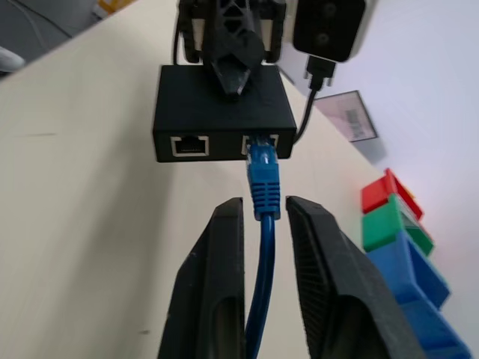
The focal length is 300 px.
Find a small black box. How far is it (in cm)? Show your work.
Pixel: (198, 126)
Endpoints: (155, 113), (292, 113)
Apparent size = 292 − 155 = 137 px
Real size ≈ 6.0 cm
Depth = focal length × real size / apparent size = 300 × 6.0 / 137 = 13.1 cm
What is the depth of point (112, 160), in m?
0.258
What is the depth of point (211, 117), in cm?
12.7
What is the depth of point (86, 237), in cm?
20.8
